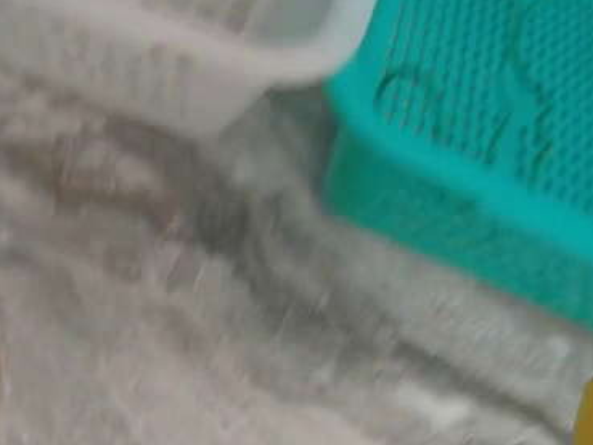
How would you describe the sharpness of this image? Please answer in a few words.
Blurry and lacking fine detail
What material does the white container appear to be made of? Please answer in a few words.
Molded plastic
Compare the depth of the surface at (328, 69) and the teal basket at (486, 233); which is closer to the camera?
The surface at (328, 69) and the teal basket at (486, 233) differ in depth, and the closer of them is the surface at (328, 69).
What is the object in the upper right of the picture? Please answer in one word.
Basket
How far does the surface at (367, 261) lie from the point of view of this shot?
The distance from the camera to the surface at (367, 261) is 30.6 cm.
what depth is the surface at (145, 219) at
The photo places the surface at (145, 219) at a depth of 27.7 cm.
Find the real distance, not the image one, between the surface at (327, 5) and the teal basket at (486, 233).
The surface at (327, 5) and the teal basket at (486, 233) sit about 10.8 cm from each other.
